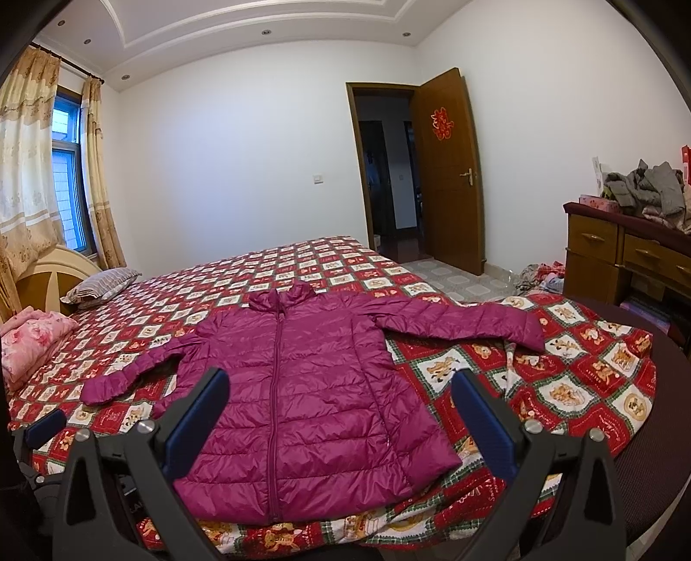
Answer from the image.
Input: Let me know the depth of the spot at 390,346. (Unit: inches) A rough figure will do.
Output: 18
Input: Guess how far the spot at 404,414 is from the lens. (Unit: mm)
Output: 297
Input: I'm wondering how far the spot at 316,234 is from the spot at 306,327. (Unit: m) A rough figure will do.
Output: 1.96
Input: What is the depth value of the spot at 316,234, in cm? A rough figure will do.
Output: 243
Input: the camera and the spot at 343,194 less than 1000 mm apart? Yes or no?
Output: No
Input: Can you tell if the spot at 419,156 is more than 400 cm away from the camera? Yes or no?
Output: No
